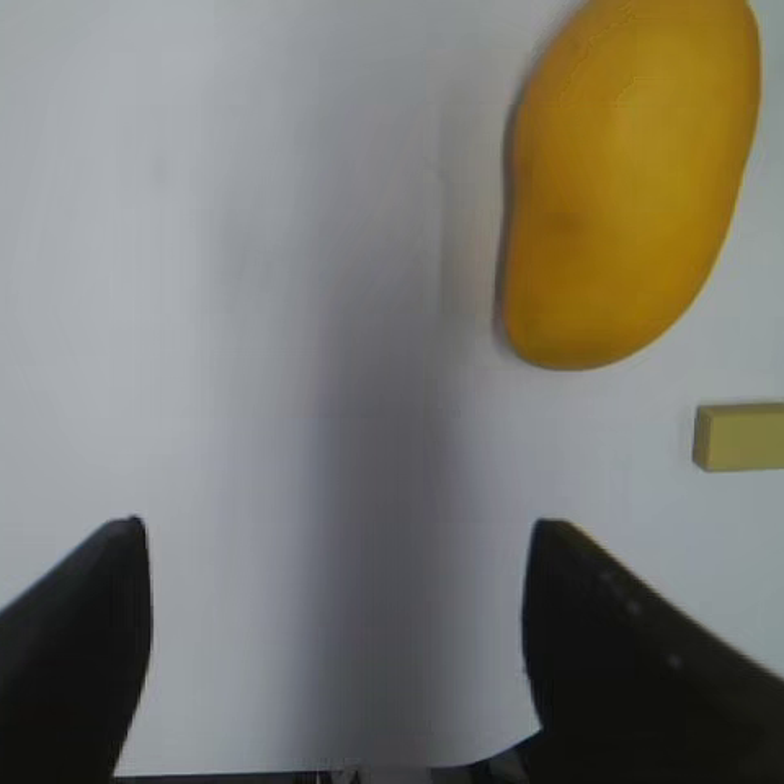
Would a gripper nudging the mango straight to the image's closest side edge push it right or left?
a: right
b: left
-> a
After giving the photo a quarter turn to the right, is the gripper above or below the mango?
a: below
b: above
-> b
